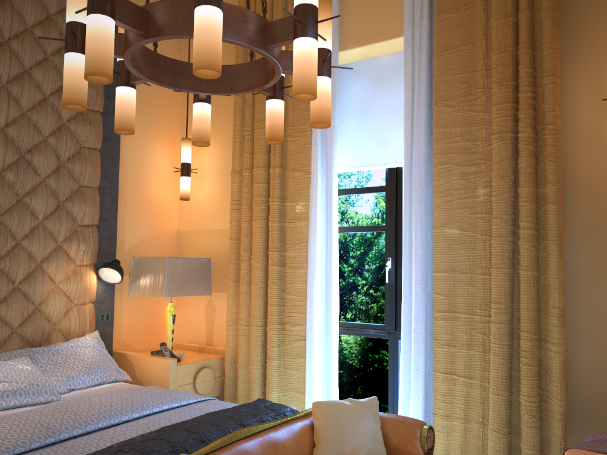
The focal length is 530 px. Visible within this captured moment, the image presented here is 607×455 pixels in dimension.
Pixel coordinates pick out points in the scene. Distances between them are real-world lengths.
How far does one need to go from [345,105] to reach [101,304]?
2453mm

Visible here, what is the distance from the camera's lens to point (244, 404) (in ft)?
9.54

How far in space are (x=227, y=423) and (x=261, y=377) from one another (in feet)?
4.70

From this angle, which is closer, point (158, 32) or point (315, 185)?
point (158, 32)

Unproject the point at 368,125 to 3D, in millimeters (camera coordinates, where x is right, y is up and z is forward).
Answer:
(501, 874, 4053)

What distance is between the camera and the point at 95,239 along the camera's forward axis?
3.97 meters

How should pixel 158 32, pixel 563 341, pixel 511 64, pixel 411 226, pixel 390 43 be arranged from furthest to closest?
pixel 390 43
pixel 411 226
pixel 511 64
pixel 563 341
pixel 158 32

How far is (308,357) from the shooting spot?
3.78m

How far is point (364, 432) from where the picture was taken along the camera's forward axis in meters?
2.55

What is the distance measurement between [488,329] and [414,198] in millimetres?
933

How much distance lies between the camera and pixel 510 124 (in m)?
3.06

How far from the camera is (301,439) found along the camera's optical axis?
252 centimetres

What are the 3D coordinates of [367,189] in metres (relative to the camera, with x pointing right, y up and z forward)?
(0.50, 0.38, 4.06)

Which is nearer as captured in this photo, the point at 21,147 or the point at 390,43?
the point at 21,147

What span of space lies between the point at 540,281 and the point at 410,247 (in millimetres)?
828

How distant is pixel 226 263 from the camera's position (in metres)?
4.46

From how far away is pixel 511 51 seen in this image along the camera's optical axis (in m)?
3.08

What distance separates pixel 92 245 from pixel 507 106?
3019mm

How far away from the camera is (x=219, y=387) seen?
4.21m

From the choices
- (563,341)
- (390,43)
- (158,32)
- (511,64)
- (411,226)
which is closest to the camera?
(158,32)

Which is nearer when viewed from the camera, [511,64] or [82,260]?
[511,64]

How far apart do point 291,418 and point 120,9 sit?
1.95 metres

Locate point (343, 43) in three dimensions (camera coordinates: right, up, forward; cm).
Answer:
(30, 147, 396)
